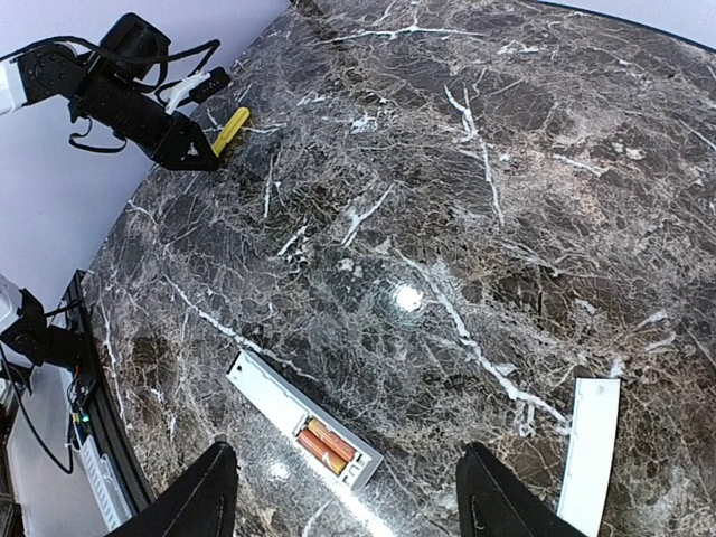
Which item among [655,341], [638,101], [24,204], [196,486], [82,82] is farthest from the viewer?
[24,204]

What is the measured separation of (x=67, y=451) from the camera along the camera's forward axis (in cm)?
45.2

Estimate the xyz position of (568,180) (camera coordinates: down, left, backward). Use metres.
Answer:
(-0.067, -0.168, -0.252)

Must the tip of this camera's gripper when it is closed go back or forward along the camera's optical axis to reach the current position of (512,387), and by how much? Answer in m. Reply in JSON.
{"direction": "forward", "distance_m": 0.130}

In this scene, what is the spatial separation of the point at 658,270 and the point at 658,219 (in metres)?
0.04

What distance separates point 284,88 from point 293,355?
365 millimetres

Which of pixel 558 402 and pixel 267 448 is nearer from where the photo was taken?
pixel 558 402

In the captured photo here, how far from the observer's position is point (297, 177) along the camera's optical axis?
0.40m

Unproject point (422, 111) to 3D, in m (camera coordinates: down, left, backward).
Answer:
(-0.154, -0.073, -0.348)

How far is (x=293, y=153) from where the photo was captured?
0.42m

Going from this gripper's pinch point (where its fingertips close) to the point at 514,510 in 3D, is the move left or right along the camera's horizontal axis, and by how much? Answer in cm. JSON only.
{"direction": "right", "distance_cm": 3.2}

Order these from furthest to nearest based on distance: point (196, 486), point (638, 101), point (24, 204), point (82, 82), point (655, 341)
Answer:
point (24, 204)
point (82, 82)
point (638, 101)
point (655, 341)
point (196, 486)

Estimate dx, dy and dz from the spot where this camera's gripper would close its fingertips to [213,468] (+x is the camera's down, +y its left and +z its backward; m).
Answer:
(-0.006, 0.031, 0.017)

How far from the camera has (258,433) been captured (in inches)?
11.96

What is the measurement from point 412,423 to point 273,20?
769 millimetres

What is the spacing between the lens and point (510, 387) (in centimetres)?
22.5

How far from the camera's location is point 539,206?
0.845ft

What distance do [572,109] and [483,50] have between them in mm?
126

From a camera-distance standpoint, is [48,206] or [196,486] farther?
[48,206]

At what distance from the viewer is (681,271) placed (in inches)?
7.42

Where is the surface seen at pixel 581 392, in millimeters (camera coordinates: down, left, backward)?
(76, -145, -199)

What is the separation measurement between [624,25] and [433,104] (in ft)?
0.77

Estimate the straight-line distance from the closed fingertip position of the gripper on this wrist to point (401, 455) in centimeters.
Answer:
17.1

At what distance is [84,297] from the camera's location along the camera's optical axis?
58.4cm

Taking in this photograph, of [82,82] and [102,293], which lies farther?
[102,293]

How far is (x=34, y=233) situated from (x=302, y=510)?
2.175 ft

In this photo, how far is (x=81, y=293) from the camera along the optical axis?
0.60 meters
